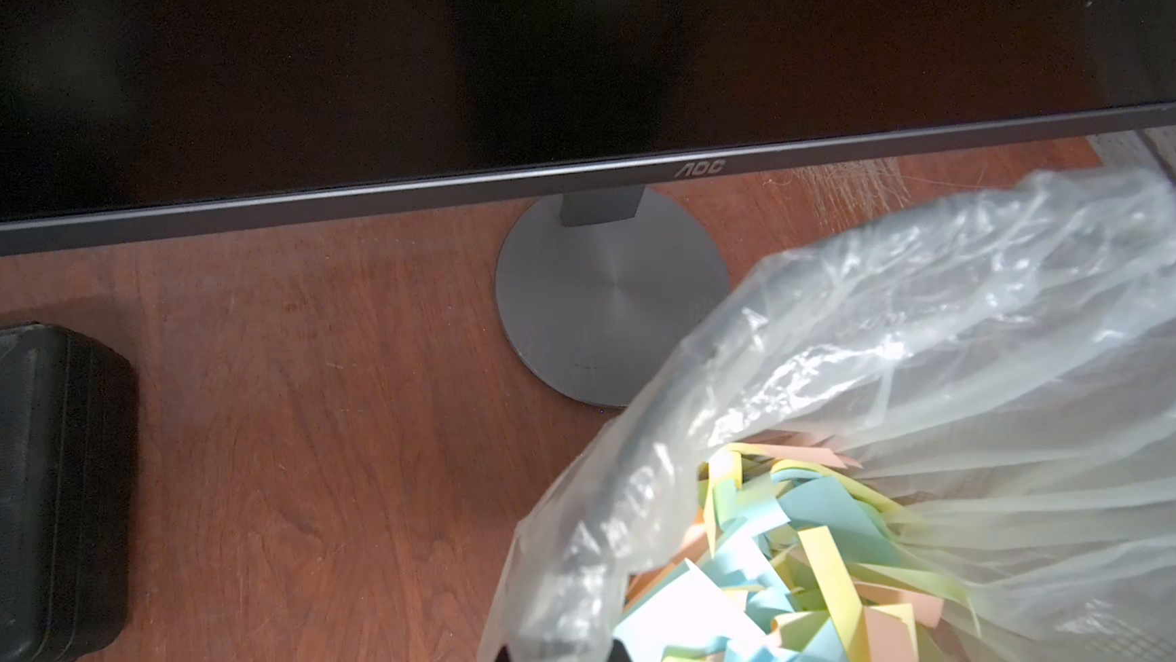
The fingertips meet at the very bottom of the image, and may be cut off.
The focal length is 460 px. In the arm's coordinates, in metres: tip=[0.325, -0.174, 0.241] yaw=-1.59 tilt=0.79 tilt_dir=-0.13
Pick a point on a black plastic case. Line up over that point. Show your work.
Black plastic case: at (29, 394)
Spot straight below the gripper: (566, 649)
Offset right in the picture ≈ -0.286 m
Offset up in the picture ≈ 0.097 m
Picture right, in the arm's axes = (cos(yaw), sin(yaw)) = (cos(-1.59), sin(-1.59)) = (-0.019, -1.000)
Picture up, in the arm's axes = (-sin(yaw), cos(yaw)) = (1.000, -0.019)
Move = offset right × picture right + offset up × picture up = -0.286 × (-0.019, -1.000) + 0.097 × (1.000, -0.019) = (0.102, 0.284) m
Goal = tip + move = (0.325, -0.174) + (0.102, 0.284) = (0.427, 0.110) m
Length of the move = √(0.102² + 0.284²) = 0.302 m
Already lined up (within 0.02 m)? 0.302 ≥ 0.02, so no
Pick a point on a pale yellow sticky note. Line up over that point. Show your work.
Pale yellow sticky note: at (843, 603)
Spot straight below the gripper: (566, 649)
Offset right in the picture ≈ 0.110 m
Offset up in the picture ≈ 0.000 m
Picture right, in the arm's axes = (cos(yaw), sin(yaw)) = (cos(-1.59), sin(-1.59)) = (-0.019, -1.000)
Picture up, in the arm's axes = (-sin(yaw), cos(yaw)) = (1.000, -0.019)
Move = offset right × picture right + offset up × picture up = 0.110 × (-0.019, -1.000) + 0.000 × (1.000, -0.019) = (-0.002, -0.110) m
Goal = tip + move = (0.325, -0.174) + (-0.002, -0.110) = (0.323, -0.284) m
Length of the move = √((-0.002)² + (-0.110)²) = 0.110 m
Already lined up (within 0.02 m)? 0.110 ≥ 0.02, so no
